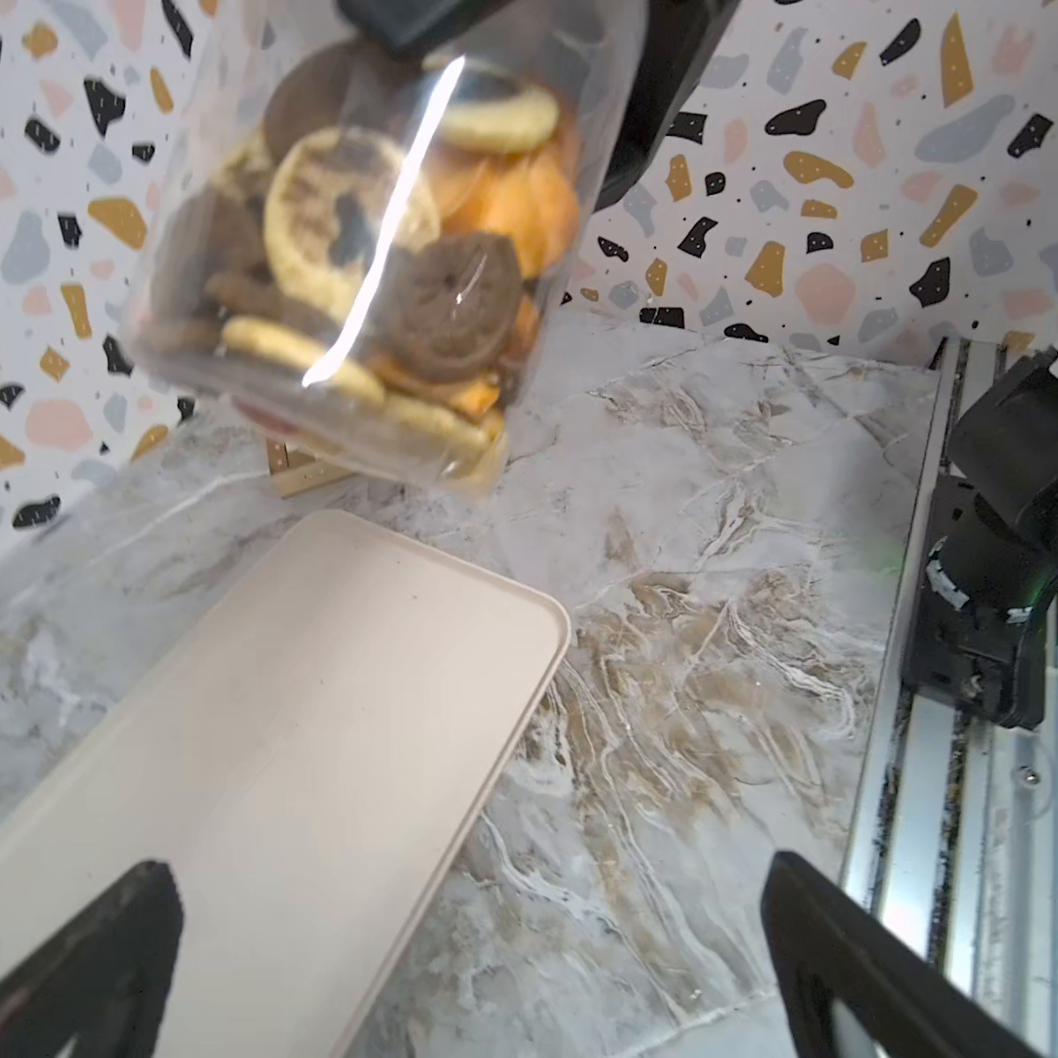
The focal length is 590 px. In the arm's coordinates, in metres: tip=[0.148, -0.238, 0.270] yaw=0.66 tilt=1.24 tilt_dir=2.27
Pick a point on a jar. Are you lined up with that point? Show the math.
Jar: at (378, 196)
Spot straight below the gripper: below the image
Offset right in the image ≈ -0.007 m
Offset up in the image ≈ 0.080 m
Image right, in the arm's axes = (cos(yaw), sin(yaw)) = (cos(0.66), sin(0.66)) = (0.790, 0.613)
Image up, in the arm's axes = (-sin(yaw), cos(yaw)) = (-0.613, 0.790)
Move = offset right · image right + offset up · image up = -0.007 · (0.790, 0.613) + 0.080 · (-0.613, 0.790) = (-0.055, 0.059) m
Goal = tip + move = (0.148, -0.238) + (-0.055, 0.059) = (0.093, -0.179) m
Length of the move = √((-0.055)² + 0.059²) = 0.081 m
Lined up (within 0.02 m)? 0.081 ≥ 0.02, so no
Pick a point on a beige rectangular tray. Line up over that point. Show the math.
Beige rectangular tray: at (296, 762)
Spot straight below the gripper: below the image
Offset right in the image ≈ -0.146 m
Offset up in the image ≈ 0.148 m
Image right, in the arm's axes = (cos(yaw), sin(yaw)) = (cos(0.66), sin(0.66)) = (0.790, 0.613)
Image up, in the arm's axes = (-sin(yaw), cos(yaw)) = (-0.613, 0.790)
Move = offset right · image right + offset up · image up = -0.146 · (0.790, 0.613) + 0.148 · (-0.613, 0.790) = (-0.206, 0.027) m
Goal = tip + move = (0.148, -0.238) + (-0.206, 0.027) = (-0.058, -0.211) m
Length of the move = √((-0.206)² + 0.027²) = 0.208 m
Lined up already (within 0.02 m)? 0.208 ≥ 0.02, so no
